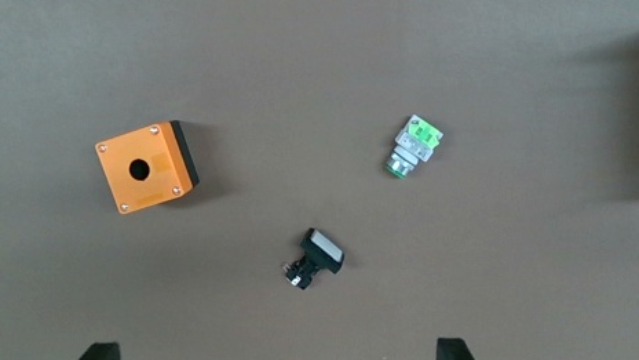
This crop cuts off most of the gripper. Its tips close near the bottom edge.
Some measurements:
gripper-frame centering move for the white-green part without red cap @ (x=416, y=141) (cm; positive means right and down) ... [12, -4]
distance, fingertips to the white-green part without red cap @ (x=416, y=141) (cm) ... 42
